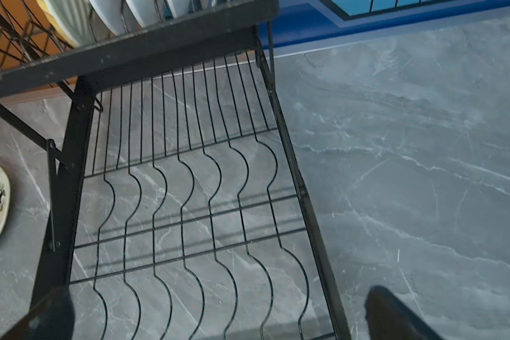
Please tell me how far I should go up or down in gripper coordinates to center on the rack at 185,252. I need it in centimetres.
Down by 19.6 centimetres.
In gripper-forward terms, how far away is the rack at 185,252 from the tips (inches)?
8.0 inches.
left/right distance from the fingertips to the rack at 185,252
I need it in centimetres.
Left by 4.3 centimetres.
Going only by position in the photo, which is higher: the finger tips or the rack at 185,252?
The rack at 185,252.
